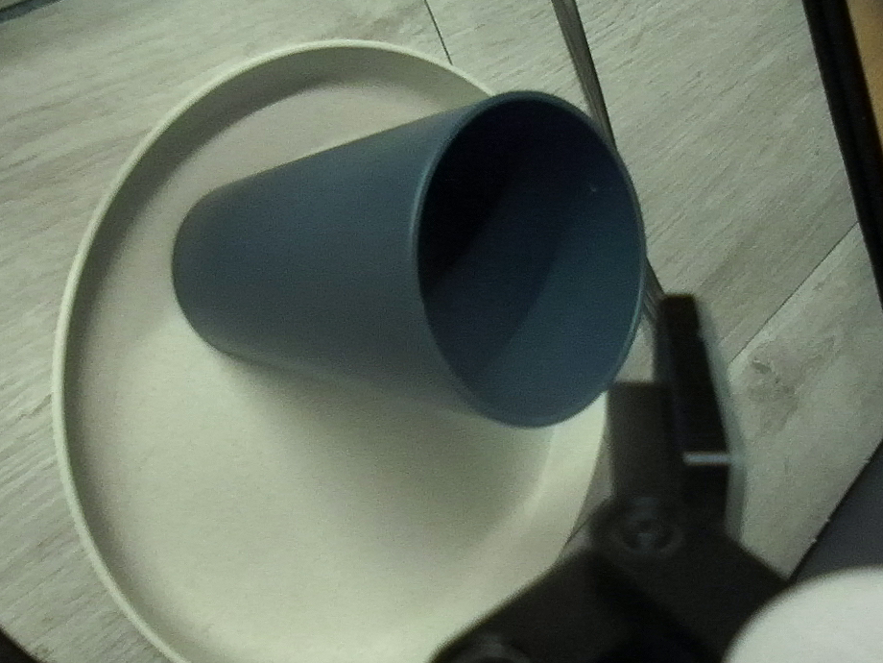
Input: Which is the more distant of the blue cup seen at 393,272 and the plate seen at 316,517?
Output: plate
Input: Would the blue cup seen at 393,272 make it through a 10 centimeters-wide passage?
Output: yep
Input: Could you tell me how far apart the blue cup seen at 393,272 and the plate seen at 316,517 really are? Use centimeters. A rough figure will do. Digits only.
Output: 18
